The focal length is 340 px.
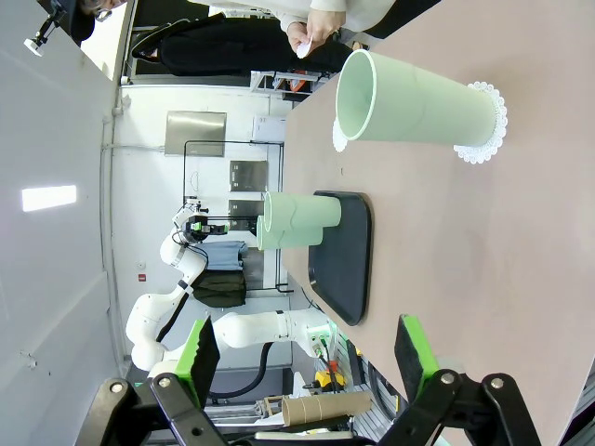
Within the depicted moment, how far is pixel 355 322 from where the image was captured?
2.078 feet

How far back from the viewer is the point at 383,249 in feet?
1.83

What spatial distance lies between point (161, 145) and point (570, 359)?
4.50 m

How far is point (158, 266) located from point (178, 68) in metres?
2.76

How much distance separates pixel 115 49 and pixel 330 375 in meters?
4.38

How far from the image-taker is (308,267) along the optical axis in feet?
3.05

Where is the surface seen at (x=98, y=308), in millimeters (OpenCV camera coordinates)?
(-2386, 862, 3451)

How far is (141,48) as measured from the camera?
206.5 cm

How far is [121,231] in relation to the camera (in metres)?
4.01

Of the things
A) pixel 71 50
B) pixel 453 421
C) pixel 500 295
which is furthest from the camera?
pixel 71 50

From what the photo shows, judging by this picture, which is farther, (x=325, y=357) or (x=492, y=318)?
(x=325, y=357)

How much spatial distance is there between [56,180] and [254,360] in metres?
3.49

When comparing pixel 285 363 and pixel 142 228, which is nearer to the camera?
pixel 142 228

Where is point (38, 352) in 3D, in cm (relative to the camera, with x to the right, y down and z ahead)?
(-207.2, 93.2, 199.0)

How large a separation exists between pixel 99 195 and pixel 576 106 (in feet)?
13.98

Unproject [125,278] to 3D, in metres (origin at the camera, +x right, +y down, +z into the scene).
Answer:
(-2.332, 0.575, 4.087)

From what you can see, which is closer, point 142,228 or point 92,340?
point 92,340

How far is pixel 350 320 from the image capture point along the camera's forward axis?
66.5cm

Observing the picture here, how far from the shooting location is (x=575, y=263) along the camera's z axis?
22.0 cm

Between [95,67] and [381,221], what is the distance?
12.225 ft

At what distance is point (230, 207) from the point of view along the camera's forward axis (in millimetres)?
4375

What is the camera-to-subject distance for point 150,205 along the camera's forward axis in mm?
4077

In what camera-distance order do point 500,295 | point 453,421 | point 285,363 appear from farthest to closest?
1. point 285,363
2. point 500,295
3. point 453,421
